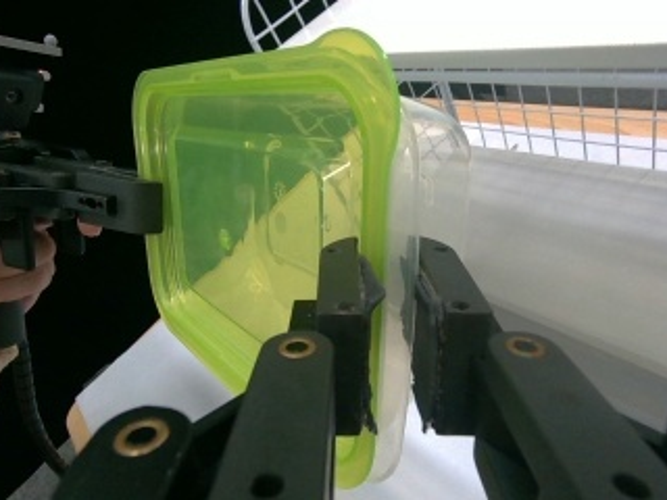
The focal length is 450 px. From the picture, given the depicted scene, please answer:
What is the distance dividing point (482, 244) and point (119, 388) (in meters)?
0.378

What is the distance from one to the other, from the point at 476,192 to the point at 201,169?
28.2 cm

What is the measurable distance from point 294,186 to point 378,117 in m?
0.083

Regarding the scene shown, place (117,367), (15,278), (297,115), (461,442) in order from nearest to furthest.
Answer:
1. (297,115)
2. (15,278)
3. (461,442)
4. (117,367)

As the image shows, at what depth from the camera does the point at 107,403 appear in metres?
0.455

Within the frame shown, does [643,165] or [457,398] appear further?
[643,165]

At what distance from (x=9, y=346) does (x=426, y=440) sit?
26.6 cm

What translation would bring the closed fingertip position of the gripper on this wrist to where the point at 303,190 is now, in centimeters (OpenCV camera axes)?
(-2.3, -2.8, 5.5)

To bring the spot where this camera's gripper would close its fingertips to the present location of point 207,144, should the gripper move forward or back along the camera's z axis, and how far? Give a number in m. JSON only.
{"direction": "forward", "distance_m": 0.076}

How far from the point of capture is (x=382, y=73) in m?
0.089

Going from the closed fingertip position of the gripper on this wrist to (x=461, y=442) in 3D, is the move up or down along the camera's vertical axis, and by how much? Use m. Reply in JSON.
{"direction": "down", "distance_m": 0.114}

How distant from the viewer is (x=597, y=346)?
275mm

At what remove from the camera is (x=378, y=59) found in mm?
89

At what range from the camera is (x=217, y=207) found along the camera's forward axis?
197mm

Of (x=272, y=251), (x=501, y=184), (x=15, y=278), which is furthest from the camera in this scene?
(x=501, y=184)

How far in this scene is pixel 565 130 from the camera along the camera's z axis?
40.9cm

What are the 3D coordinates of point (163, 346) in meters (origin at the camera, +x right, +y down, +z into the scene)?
(-0.177, 0.101, 0.476)

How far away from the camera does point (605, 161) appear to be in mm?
365

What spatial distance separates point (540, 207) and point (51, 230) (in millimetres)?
344

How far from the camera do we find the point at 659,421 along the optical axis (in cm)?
24.1

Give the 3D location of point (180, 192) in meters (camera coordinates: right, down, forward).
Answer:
(-0.070, -0.026, 0.209)

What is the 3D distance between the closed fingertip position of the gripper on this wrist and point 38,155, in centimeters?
21.4

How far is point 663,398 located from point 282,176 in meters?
0.244

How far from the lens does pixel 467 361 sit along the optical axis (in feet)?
0.238

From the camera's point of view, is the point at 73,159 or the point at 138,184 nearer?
the point at 138,184

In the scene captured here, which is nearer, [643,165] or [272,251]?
[272,251]

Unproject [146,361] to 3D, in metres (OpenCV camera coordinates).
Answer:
(-0.193, 0.115, 0.473)
